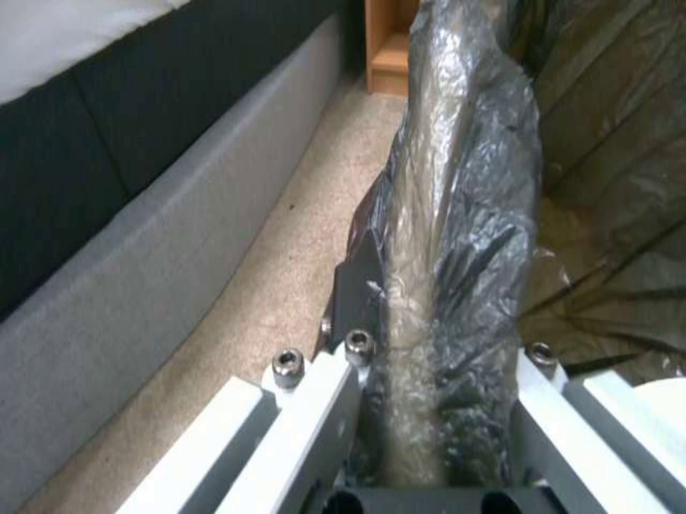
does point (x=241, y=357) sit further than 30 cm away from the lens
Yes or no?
yes
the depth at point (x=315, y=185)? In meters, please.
It's roughly 0.705 m from the lens.
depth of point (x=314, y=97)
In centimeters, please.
Around 77.8 cm.
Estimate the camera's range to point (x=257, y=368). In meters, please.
Roughly 0.464 m.
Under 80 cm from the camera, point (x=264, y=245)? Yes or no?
yes
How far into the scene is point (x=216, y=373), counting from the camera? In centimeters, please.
Depth: 46.7 cm.
